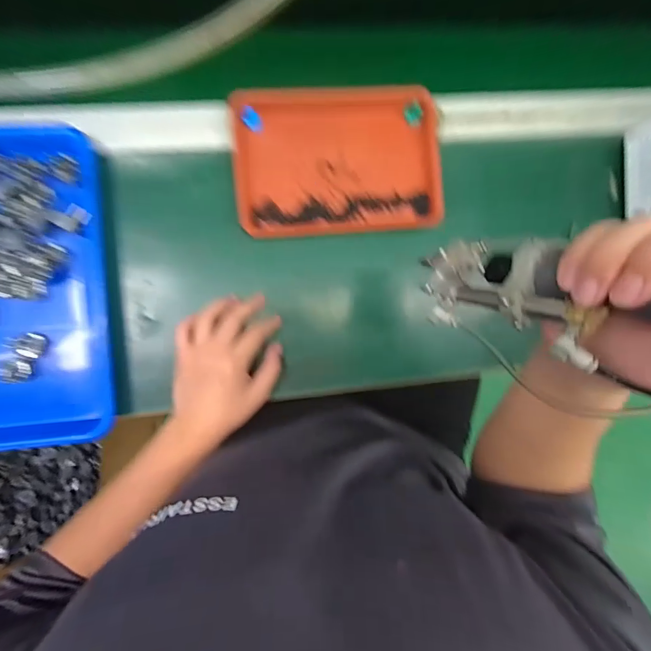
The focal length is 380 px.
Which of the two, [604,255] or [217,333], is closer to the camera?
[604,255]

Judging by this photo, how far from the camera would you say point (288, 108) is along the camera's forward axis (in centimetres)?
43.3

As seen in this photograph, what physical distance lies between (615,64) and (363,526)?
568 mm

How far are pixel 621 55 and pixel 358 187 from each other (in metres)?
0.33

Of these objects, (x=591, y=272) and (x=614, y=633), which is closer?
(x=591, y=272)

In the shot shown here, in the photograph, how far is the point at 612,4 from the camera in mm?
415

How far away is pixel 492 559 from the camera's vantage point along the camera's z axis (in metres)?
0.26

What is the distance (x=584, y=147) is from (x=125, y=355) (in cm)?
63.1

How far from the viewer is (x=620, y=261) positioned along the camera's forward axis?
180 millimetres

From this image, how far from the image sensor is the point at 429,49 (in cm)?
51.5

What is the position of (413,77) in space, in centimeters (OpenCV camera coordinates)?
(12.4, -35.2, 53.6)

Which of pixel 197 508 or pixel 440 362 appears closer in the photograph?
pixel 197 508

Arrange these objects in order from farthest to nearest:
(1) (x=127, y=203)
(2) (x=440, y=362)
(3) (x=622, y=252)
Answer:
(2) (x=440, y=362) > (1) (x=127, y=203) > (3) (x=622, y=252)

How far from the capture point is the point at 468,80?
517 millimetres

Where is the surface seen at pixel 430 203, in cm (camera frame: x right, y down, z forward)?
(12.7, -14.8, 45.6)

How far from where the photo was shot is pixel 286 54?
0.52 m

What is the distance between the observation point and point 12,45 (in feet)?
4.34

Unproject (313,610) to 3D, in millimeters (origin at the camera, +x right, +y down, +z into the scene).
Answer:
(-7, 161, 213)

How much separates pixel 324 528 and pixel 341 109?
17.13 inches

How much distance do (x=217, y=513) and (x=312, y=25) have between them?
1.940 ft

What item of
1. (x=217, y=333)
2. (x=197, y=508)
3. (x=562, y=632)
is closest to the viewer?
(x=562, y=632)

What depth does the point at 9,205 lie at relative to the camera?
15.50 inches

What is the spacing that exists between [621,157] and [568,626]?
20.81 inches
